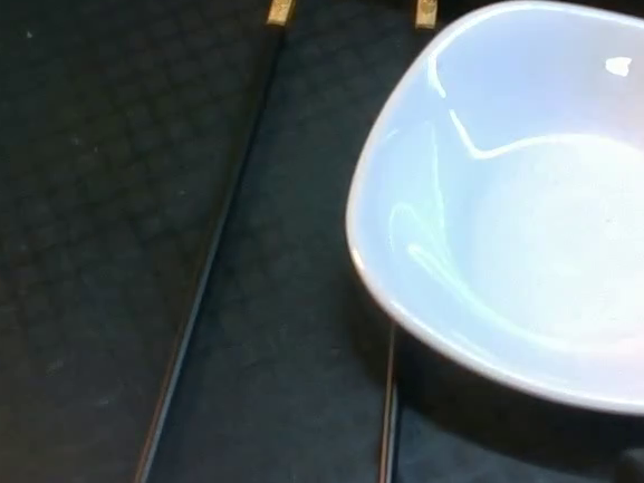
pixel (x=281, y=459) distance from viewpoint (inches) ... 11.4
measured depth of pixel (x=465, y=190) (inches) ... 12.6
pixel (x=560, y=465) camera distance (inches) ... 11.1
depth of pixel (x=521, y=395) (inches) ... 11.6
